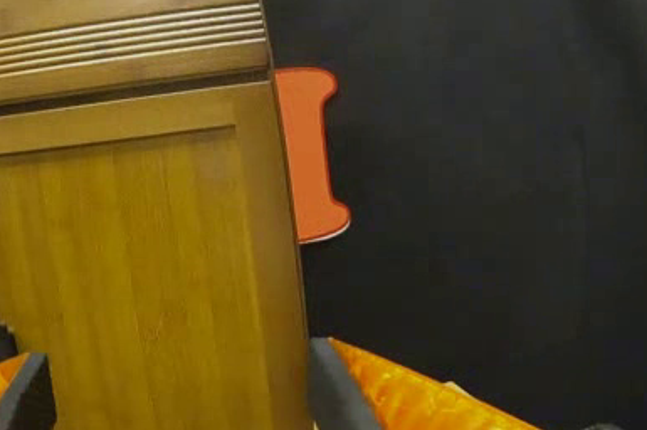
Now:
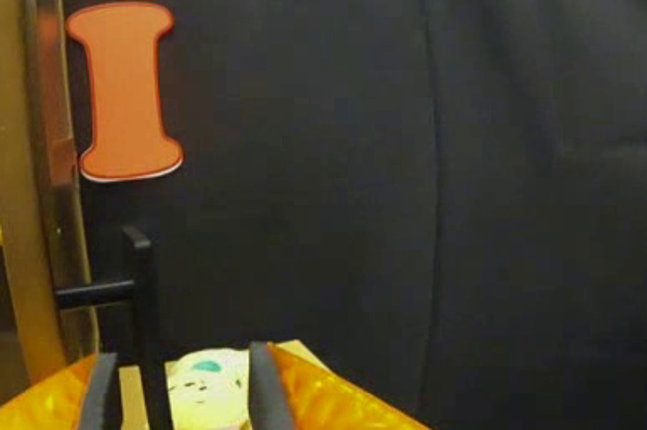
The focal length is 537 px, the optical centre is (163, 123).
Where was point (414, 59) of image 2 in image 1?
[560, 105]
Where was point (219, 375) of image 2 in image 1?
hidden
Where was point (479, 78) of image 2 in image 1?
[621, 120]
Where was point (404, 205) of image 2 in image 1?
[555, 249]
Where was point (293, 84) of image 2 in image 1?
[454, 139]
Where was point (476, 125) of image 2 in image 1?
[620, 167]
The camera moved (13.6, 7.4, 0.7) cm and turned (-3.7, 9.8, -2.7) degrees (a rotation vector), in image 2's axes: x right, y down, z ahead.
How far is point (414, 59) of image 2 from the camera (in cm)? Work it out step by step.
In image 1: (560, 105)
Lens distortion: too large to triangulate
Depth by eye ≈ 95.1 cm
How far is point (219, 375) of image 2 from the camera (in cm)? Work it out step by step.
In image 1: hidden, so can't triangulate
Depth by eye ≈ 69.0 cm
